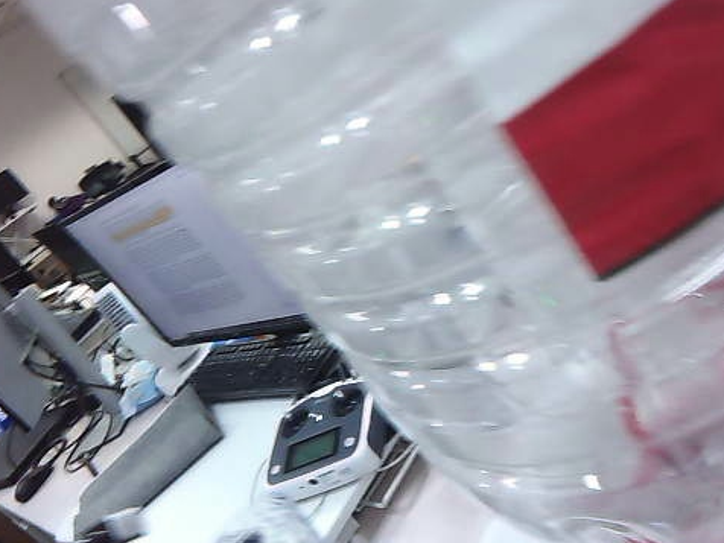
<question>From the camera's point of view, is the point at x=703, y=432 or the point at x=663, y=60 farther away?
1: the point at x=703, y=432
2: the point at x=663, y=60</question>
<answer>1</answer>
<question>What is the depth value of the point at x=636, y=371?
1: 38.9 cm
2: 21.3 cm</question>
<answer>2</answer>
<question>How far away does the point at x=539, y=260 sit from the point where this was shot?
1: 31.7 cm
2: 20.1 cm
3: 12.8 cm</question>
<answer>2</answer>
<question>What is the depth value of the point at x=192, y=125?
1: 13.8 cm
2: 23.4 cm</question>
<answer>2</answer>
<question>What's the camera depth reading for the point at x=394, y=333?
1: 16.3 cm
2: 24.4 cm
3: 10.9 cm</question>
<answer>2</answer>
